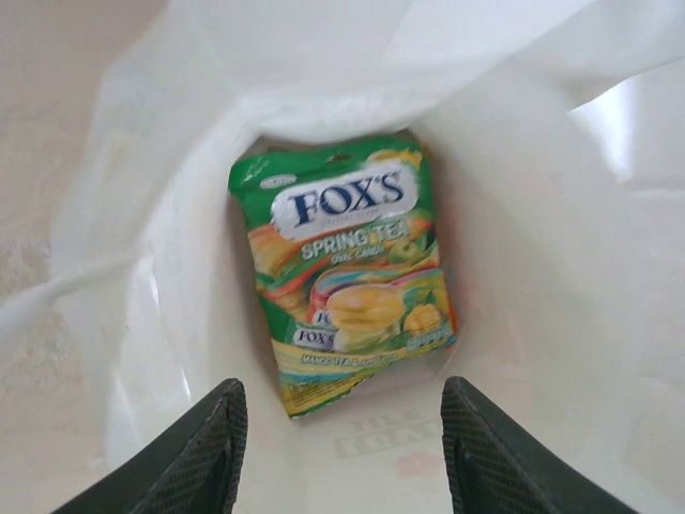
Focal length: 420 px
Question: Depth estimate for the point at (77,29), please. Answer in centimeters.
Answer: 31.9 cm.

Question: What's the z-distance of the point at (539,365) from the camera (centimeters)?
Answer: 21.7 cm.

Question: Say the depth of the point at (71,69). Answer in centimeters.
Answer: 32.1 cm.

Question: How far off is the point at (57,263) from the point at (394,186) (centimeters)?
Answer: 27.4 cm.

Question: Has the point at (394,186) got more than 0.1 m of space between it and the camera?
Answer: Yep.

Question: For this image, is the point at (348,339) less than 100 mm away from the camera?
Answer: Nope.

